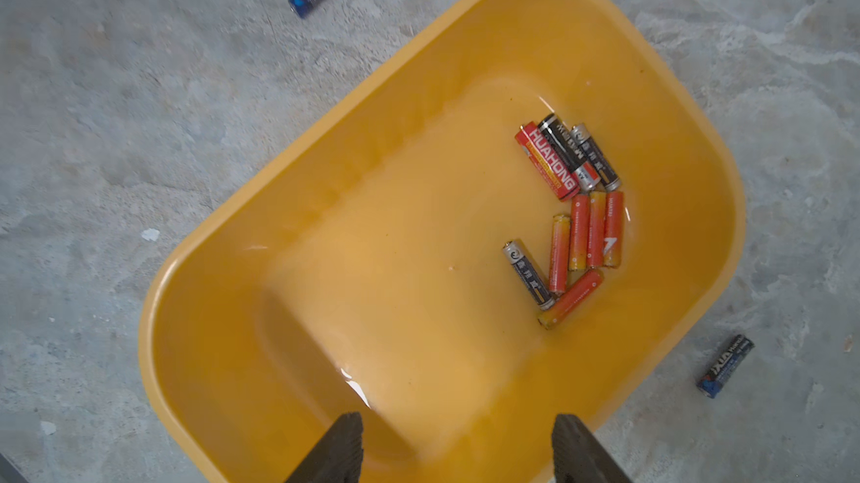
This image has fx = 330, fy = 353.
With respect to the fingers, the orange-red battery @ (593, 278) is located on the right.
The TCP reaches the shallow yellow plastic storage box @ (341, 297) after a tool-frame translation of 0.070 metres left, 0.029 metres down and 0.099 metres forward.
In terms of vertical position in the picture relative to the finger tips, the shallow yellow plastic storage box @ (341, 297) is further up.
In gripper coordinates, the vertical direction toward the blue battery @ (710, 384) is down.
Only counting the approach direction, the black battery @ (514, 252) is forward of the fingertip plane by 0.114 metres.
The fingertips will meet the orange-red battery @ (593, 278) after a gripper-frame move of 0.081 metres right, 0.022 metres down and 0.107 metres forward.
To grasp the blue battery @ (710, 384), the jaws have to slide right.
